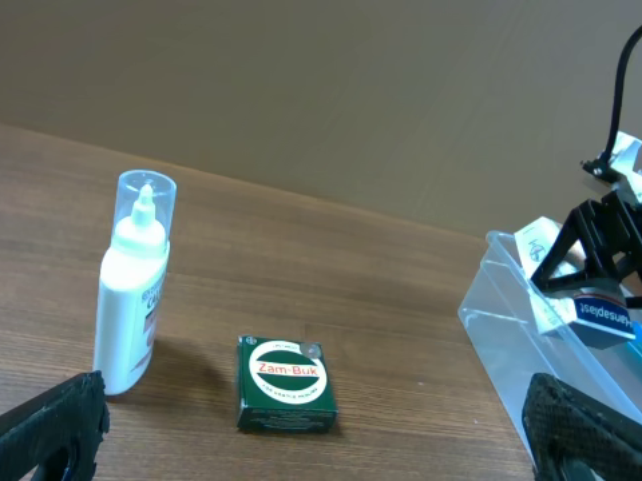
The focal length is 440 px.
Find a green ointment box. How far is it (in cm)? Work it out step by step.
Location: (282, 374)
Edge pixels: (238, 384), (329, 384)
Span in the image = 329 - 238 = 91 px
Actual span ≈ 6.2 cm
Distance from the camera = focal length * actual span / span in the image = 440 * 6.2 / 91 = 30.0 cm
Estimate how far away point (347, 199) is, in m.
0.646
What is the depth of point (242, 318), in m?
0.371
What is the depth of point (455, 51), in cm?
54.8
